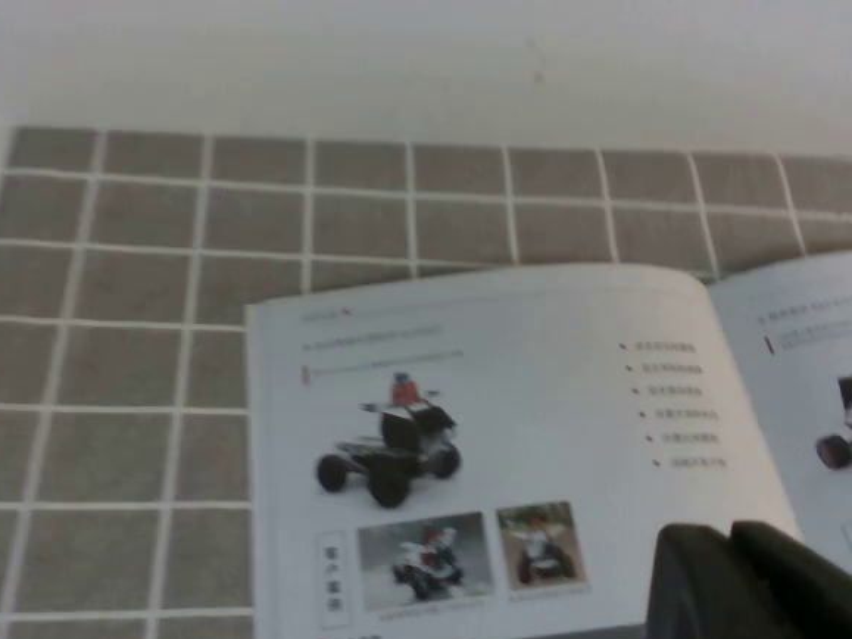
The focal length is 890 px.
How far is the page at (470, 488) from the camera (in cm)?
38.0
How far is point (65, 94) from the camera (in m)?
0.417
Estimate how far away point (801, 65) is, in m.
0.397
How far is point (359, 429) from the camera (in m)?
0.377
